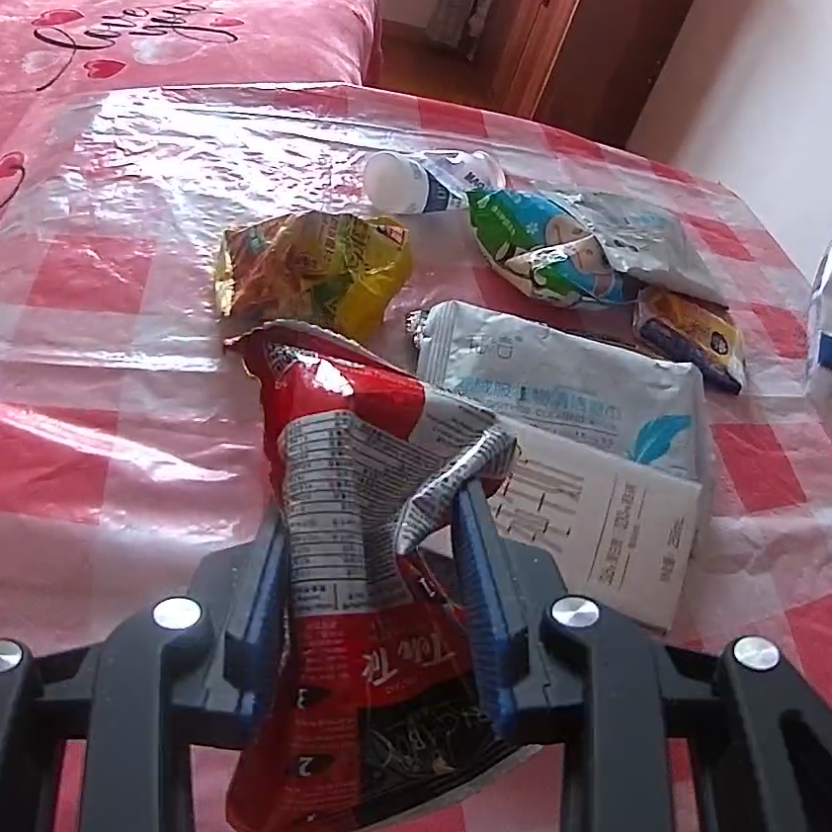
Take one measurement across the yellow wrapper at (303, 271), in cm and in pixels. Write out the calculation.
Real size ≈ 9.1 cm
Edges: (214, 261), (404, 284)
Size in pixels = √((404 - 214)² + (284 - 261)²) = 191 px
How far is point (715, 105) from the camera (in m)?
1.199
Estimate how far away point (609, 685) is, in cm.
6.0
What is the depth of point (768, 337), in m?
0.363
